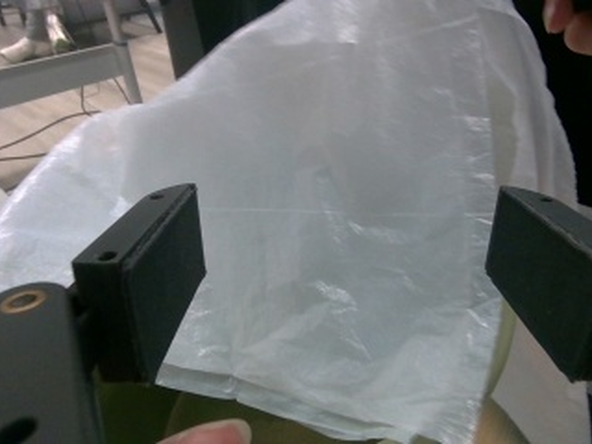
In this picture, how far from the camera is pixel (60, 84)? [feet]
5.9 ft
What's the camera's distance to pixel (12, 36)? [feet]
10.8 ft
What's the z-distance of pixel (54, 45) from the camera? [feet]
8.9 ft
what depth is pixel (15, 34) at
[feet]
10.9 ft
